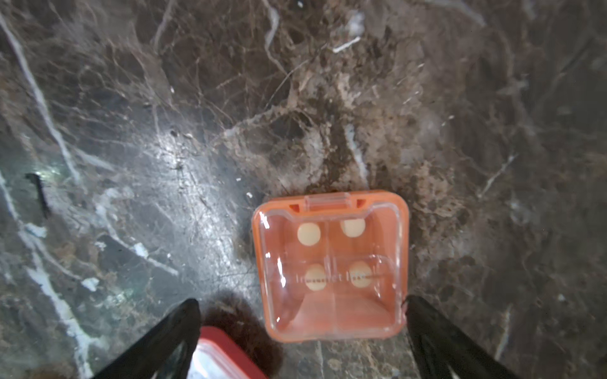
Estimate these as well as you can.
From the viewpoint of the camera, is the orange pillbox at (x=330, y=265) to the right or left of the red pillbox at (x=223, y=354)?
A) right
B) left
A
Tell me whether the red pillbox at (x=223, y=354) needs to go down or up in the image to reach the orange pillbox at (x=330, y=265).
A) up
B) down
A
